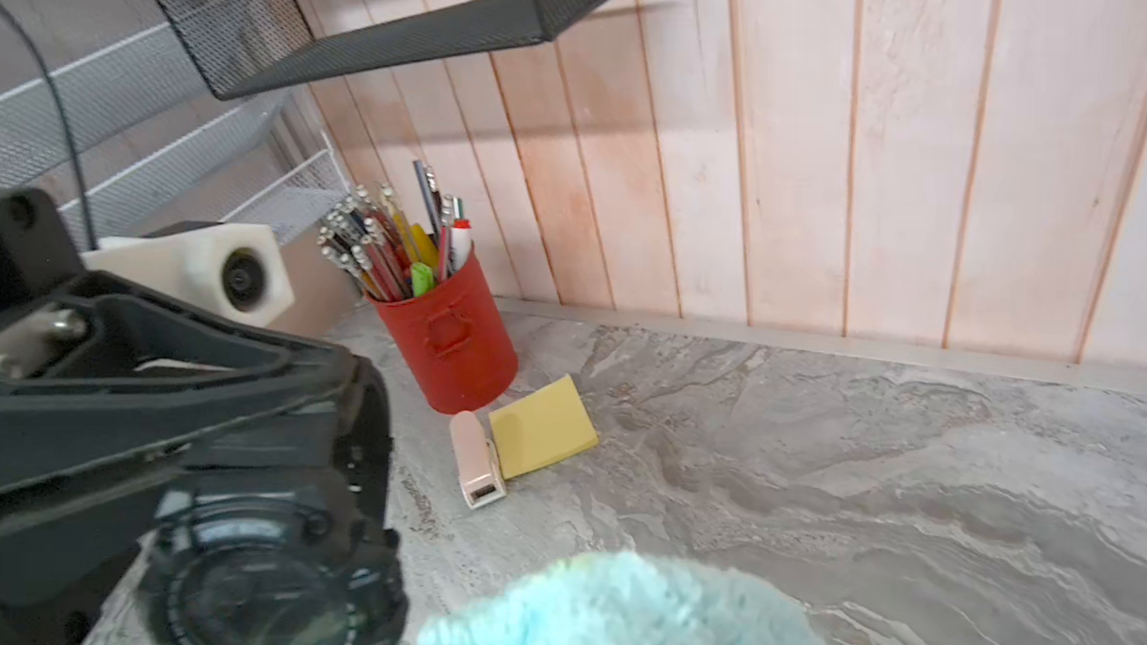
the red pencil cup grasp width	9 centimetres
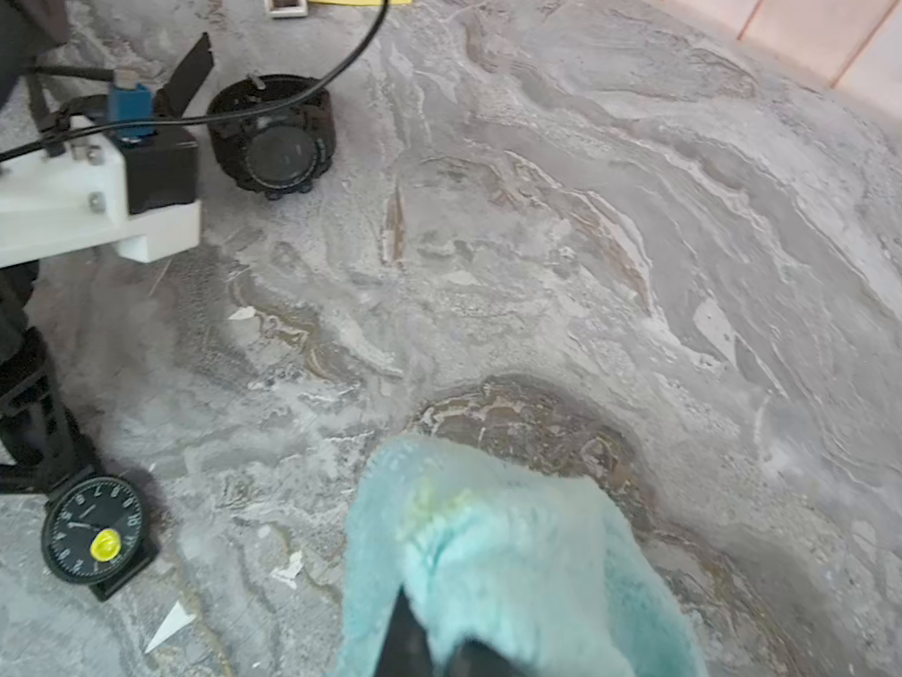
the dial grasp width	4 centimetres
